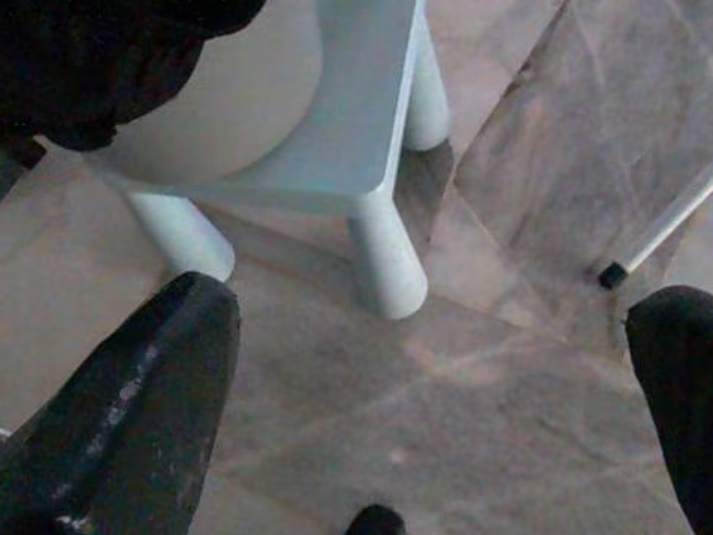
- Range to point (426, 227)? Round it.
- Roughly 81 cm
- How much farther off is point (287, 186) than point (105, 350)? Round it.
- Roughly 45 cm
- Seen from the camera, which is farther off, point (665, 437) or point (671, 265)?
- Point (671, 265)
